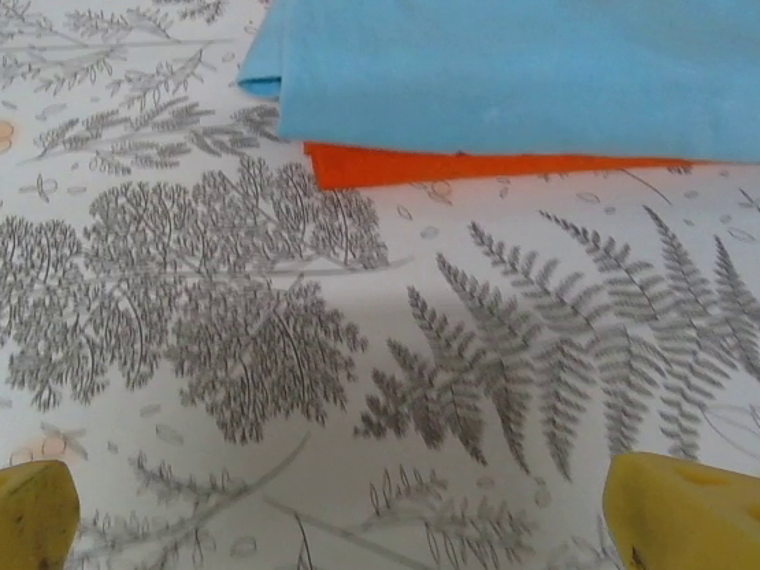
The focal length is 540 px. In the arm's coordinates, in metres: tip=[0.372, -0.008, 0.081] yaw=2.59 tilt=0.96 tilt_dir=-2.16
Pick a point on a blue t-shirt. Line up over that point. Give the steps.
Blue t-shirt: pixel (510, 47)
Where the gripper would land: (328, 523)
Gap right in the picture: about 0.061 m
Gap up in the picture: about 0.141 m
Picture right, in the arm's axes = (cos(yaw), sin(yaw)) = (cos(2.59), sin(2.59)) = (-0.852, 0.524)
Picture up, in the arm's axes = (-sin(yaw), cos(yaw)) = (-0.524, -0.852)
Move = gap right * picture right + gap up * picture up = 0.061 * (-0.852, 0.524) + 0.141 * (-0.524, -0.852) = (-0.126, -0.088) m
Goal = tip + move = (0.372, -0.008) + (-0.126, -0.088) = (0.246, -0.096) m
Distance to move = sqrt((-0.126)^2 + (-0.088)^2) = 0.154 m
Lined up before moving (within 0.02 m)? 0.154 >= 0.02, so no
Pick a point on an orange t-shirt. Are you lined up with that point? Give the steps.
Orange t-shirt: pixel (441, 165)
Where the gripper would land: (328, 523)
Gap right in the picture: about 0.043 m
Gap up in the picture: about 0.121 m
Picture right, in the arm's axes = (cos(yaw), sin(yaw)) = (cos(2.59), sin(2.59)) = (-0.852, 0.524)
Picture up, in the arm's axes = (-sin(yaw), cos(yaw)) = (-0.524, -0.852)
Move = gap right * picture right + gap up * picture up = 0.043 * (-0.852, 0.524) + 0.121 * (-0.524, -0.852) = (-0.100, -0.081) m
Goal = tip + move = (0.372, -0.008) + (-0.100, -0.081) = (0.272, -0.089) m
Distance to move = sqrt((-0.100)^2 + (-0.081)^2) = 0.129 m
Lined up (within 0.02 m)? 0.129 >= 0.02, so no
